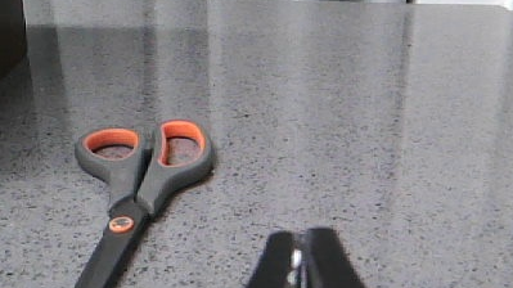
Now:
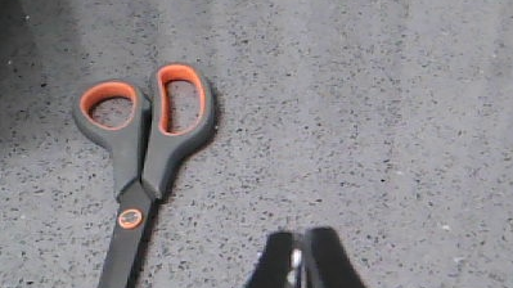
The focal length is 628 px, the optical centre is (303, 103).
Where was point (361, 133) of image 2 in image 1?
[354, 183]
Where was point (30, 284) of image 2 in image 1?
[9, 275]
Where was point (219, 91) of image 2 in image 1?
[217, 147]
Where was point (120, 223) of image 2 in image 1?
[110, 227]
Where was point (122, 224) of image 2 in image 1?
[113, 227]
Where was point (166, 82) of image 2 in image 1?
[168, 136]
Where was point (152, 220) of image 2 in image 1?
[141, 233]
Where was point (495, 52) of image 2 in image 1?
[483, 136]
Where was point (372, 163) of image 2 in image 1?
[364, 205]
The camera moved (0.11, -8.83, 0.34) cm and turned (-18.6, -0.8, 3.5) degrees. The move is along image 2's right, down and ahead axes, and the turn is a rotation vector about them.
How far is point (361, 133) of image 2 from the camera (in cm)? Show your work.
Same point in image 1: (354, 183)
Lens distortion: small
With the camera's turn undone = (354, 183) rotated by (18.6, 0.8, -3.5) degrees = (362, -26)
Disparity in y = -26 - 133 = -159 px
Pixels from centre = -26 - 103 = -129 px
Depth = (focal length · move down - pixels from centre · move ahead) / disparity = (628 · (-8.83) - (-129) · 0.34) / (-159) = (-5545.24 - (-43.86)) / (-159) = -5501.38 / (-159) = 34.6 cm
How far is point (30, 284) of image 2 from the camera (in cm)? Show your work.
Same point in image 1: (9, 275)
Lens distortion: small
With the camera's turn undone = (9, 275) rotated by (18.6, 0.8, -3.5) degrees = (35, 83)
Disparity in y = 83 - 284 = -201 px
Pixels from centre = 83 - 103 = -20 px
Depth = (focal length · move down - pixels from centre · move ahead) / disparity = (628 · (-8.83) - (-20) · 0.34) / (-201) = (-5545.24 - (-6.8)) / (-201) = -5538.44 / (-201) = 27.6 cm
